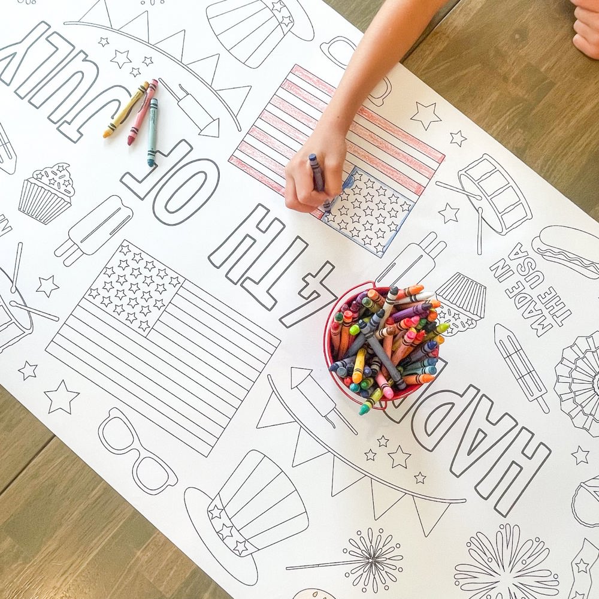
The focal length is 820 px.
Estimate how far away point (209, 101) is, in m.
1.046
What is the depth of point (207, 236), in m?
1.023
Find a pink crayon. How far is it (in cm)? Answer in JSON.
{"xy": [142, 112], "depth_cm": 103.7}
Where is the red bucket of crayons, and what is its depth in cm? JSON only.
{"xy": [336, 355], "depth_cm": 97.8}
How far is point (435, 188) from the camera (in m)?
1.049
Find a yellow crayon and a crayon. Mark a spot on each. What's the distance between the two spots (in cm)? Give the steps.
Yellow crayon: pixel (126, 109), depth ≈ 103.6 cm
Crayon: pixel (153, 131), depth ≈ 103.4 cm
Gap in the image plane ≈ 4.4 cm
Depth gap = 103.6 - 103.4 = 0.2 cm
Distance = sqrt(gap in the image plane^2 + depth gap^2) = sqrt(4.4^2 + 0.2^2) = 4.4 cm
